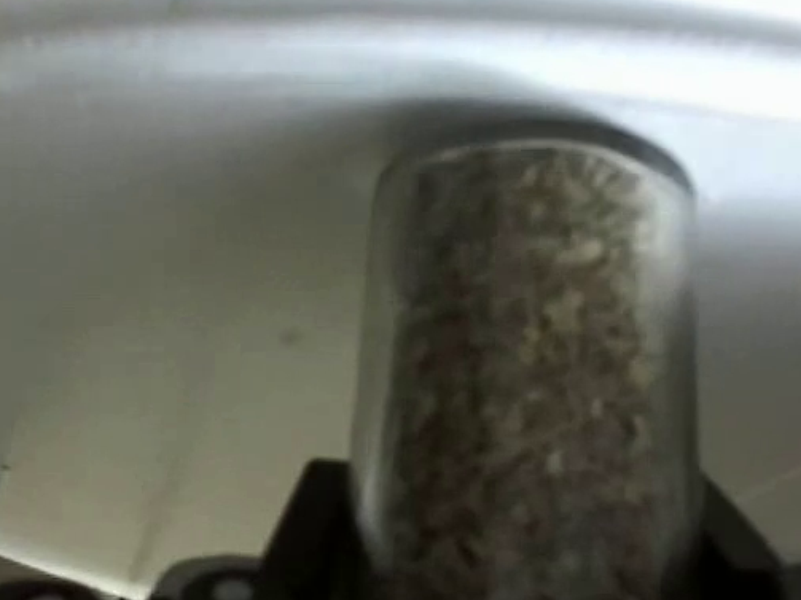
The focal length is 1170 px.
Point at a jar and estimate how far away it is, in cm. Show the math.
Position in the image: (542, 405)
Edge pixels: (354, 420), (696, 420)
Size in the image = 696 - 354 = 342 px
True size ≈ 4.2 cm
Distance = focal length · true size / size in the image = 1170 · 4.2 / 342 = 14.4 cm
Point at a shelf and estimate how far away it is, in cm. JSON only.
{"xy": [45, 295], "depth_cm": 23.6}
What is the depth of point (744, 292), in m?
0.18
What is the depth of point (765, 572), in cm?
13.0
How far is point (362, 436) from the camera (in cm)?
15.0
